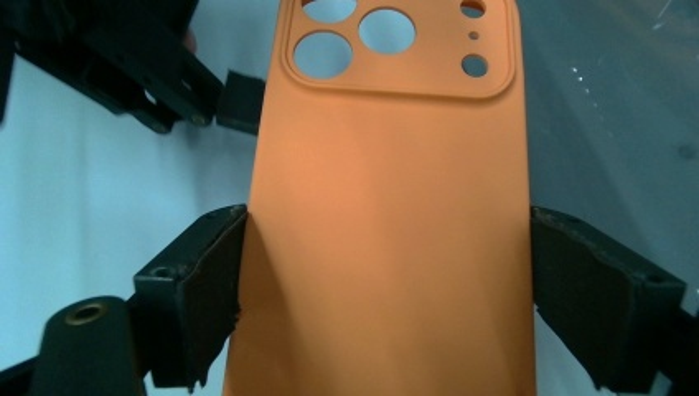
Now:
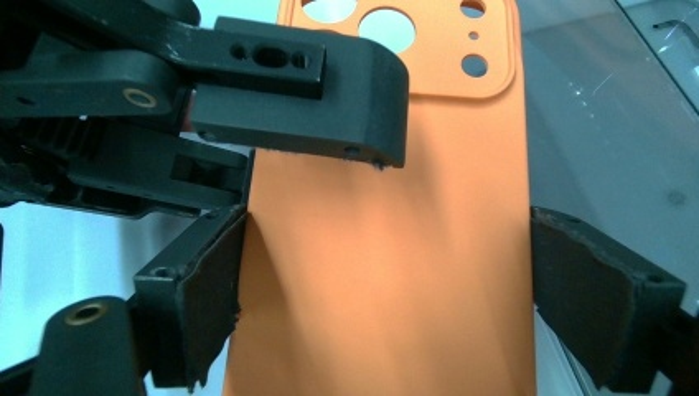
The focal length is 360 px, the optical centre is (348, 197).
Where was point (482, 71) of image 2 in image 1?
moved
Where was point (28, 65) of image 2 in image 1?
out of view
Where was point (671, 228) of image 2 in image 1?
[682, 182]
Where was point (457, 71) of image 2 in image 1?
moved
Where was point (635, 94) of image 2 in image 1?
[646, 51]
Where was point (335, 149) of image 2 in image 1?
moved
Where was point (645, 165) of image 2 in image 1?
[655, 121]
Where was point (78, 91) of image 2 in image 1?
moved
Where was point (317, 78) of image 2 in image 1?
moved
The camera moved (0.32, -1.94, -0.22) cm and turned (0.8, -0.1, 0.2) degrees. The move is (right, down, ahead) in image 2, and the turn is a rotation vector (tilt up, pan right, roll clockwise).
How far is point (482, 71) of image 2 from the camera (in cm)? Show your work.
Same point in image 1: it moved, so can't triangulate
Estimated depth: about 9.0 cm
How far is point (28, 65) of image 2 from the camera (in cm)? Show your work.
Same point in image 1: out of view, so can't triangulate
Estimated depth: about 5.4 cm
